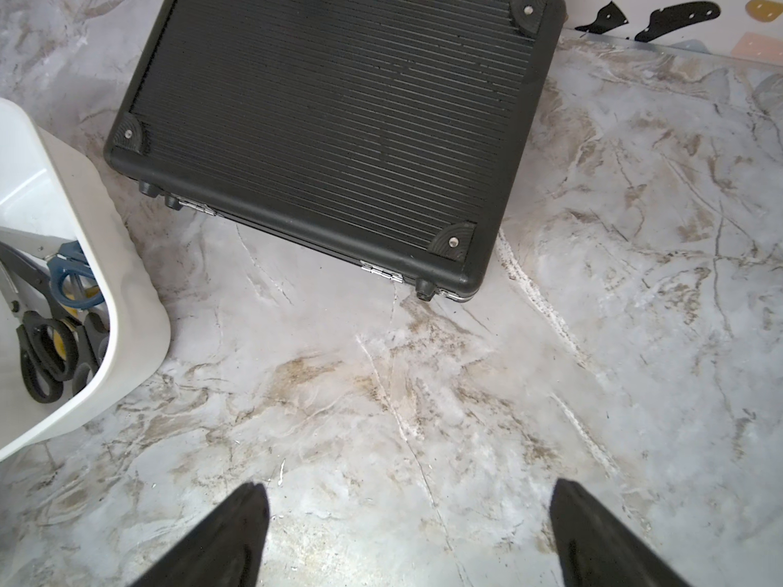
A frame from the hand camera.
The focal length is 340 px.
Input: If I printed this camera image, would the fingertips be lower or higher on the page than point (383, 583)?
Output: higher
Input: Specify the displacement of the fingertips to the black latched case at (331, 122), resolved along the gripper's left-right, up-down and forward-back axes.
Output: left 0.058 m; up 0.087 m; forward 0.204 m
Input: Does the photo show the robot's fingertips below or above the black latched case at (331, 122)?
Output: below
